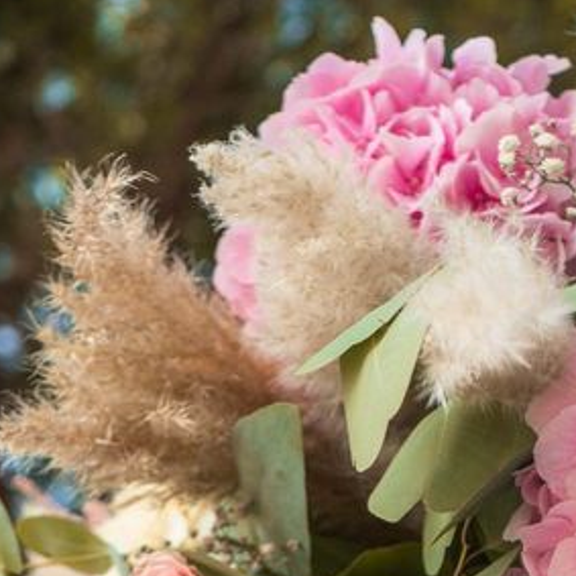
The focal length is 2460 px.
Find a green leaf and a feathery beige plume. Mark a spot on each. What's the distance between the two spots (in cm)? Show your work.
Green leaf: at (277, 485), depth ≈ 92.7 cm
Feathery beige plume: at (131, 359), depth ≈ 93.5 cm
Difference in the image plane ≈ 7.4 cm
Depth difference = 93.5 - 92.7 = 0.8 cm
Distance = √(difference in the image plane² + depth difference²) = √(7.4² + 0.8²) = 7.4 cm
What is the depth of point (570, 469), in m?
0.822
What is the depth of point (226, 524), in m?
0.960
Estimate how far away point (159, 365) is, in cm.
93.9
